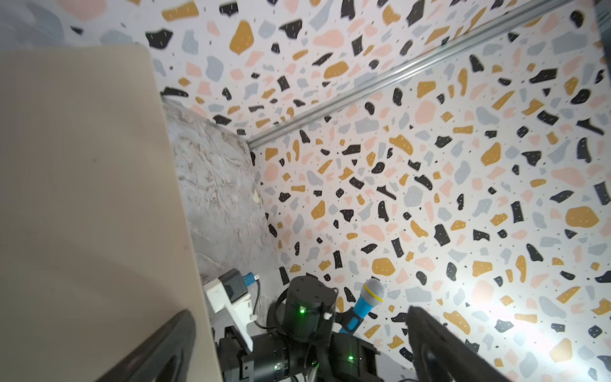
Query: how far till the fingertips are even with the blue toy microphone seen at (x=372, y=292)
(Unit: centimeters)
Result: About 28.1 centimeters
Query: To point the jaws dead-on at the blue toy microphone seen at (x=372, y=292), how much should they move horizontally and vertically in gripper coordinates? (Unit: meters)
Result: Right: 0.164 meters, down: 0.299 meters
